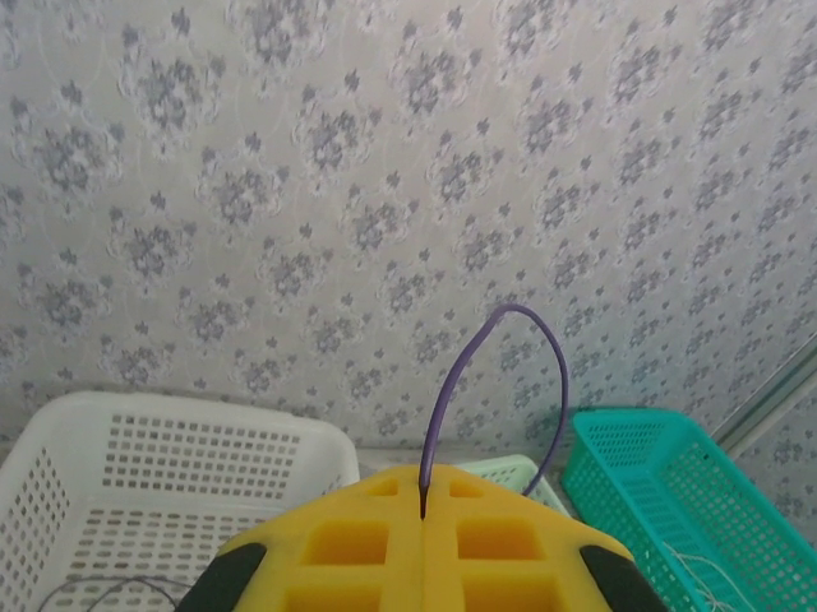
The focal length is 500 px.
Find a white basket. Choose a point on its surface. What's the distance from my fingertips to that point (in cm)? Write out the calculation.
Where the fingertips would meet: pixel (421, 494), depth: about 9.3 cm
White basket: pixel (123, 485), depth: about 45.5 cm
Ahead = object depth - fingertip depth = 45.5 - 9.3 = 36.2 cm
Right of the fingertips: about -26.9 cm
Down from the fingertips: about 12.9 cm
Distance = sqrt(ahead^2 + right^2 + down^2) = sqrt(36.2^2 + (-26.9)^2 + 12.9^2) = 46.9 cm
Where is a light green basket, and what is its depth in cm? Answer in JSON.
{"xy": [512, 471], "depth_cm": 59.0}
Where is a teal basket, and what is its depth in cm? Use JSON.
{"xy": [647, 478], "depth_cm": 78.0}
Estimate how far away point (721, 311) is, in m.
0.677
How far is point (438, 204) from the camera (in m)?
0.453
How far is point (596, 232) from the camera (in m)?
0.526
